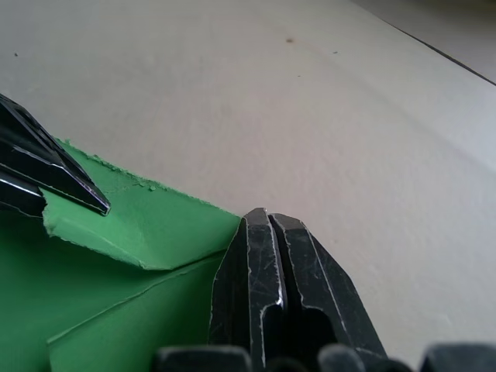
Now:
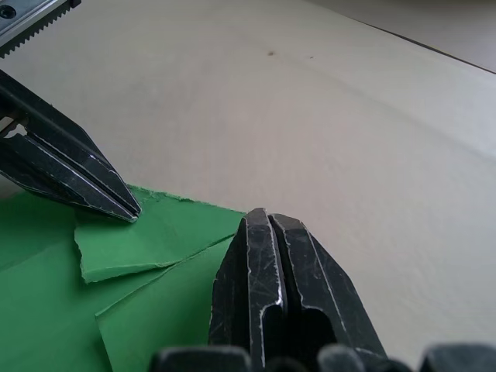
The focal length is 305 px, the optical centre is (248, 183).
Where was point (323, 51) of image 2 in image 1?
[346, 48]
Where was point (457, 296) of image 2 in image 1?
hidden
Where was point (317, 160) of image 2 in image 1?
[334, 169]
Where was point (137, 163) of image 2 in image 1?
[123, 143]
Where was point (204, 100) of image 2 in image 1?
[210, 80]
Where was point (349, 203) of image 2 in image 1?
[368, 224]
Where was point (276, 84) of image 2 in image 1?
[293, 75]
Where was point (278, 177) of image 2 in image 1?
[290, 183]
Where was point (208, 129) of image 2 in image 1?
[211, 114]
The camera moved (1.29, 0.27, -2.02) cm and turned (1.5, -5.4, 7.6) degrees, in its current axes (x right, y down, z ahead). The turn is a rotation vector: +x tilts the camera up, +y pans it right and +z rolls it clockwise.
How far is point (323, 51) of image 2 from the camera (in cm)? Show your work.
Same point in image 1: (346, 48)
Lens distortion: small
With the camera's turn undone = (346, 48) rotated by (-1.5, 5.4, -7.6) degrees = (358, 39)
Parallax in x = 358 − 323 = 35 px
Pixels from centre = 358 − 248 = 110 px
Depth = (focal length × move right − pixels from centre × move ahead) / parallax = (305 × 1.29 − 110 × (-2.02)) / 35 = (393.45 − (-222.2)) / 35 = 615.65 / 35 = 17.6 cm
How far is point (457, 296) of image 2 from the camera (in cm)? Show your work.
Same point in image 1: hidden, so can't triangulate
Depth by eye ≈ 10.0 cm
